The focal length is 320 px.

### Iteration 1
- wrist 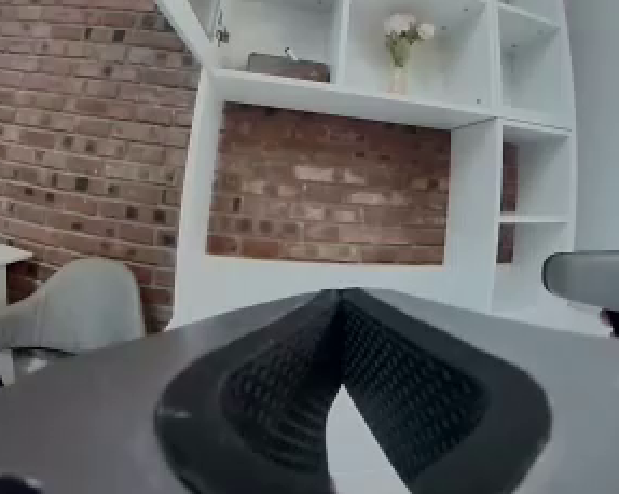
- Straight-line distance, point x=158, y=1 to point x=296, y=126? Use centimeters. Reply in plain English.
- About 63.9 centimetres apart.
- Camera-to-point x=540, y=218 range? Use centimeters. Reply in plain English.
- Roughly 77.8 centimetres from the viewpoint.
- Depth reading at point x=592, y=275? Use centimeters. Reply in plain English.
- The camera is 14.6 centimetres from point x=592, y=275.
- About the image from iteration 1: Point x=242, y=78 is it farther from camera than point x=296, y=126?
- no

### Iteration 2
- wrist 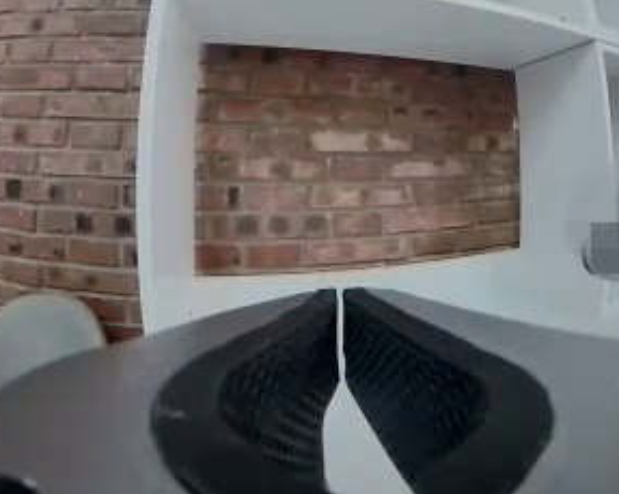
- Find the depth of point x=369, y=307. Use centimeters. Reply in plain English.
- 10.6 centimetres from the camera.
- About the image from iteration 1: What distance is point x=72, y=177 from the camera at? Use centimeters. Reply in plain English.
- Maybe 87.7 centimetres.
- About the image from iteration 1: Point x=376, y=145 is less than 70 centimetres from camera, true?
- no
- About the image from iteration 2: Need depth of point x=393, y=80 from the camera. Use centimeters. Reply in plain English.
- Point x=393, y=80 sits about 62.3 centimetres away.
